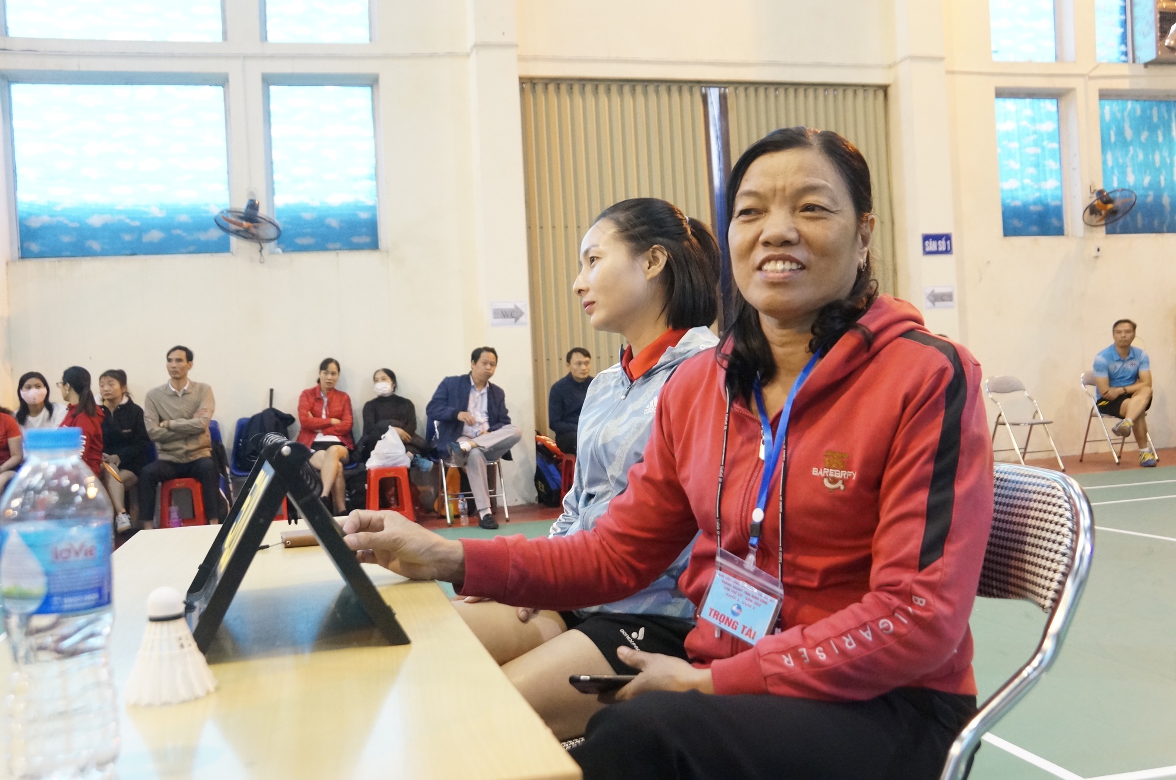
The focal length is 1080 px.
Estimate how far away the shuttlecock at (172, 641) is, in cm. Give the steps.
Edges: (169, 586), (169, 704)
Real size ≈ 8.5 cm
Apparent size = 704 - 586 = 118 px
Depth = focal length × real size / apparent size = 1080 × 8.5 / 118 = 77.8 cm
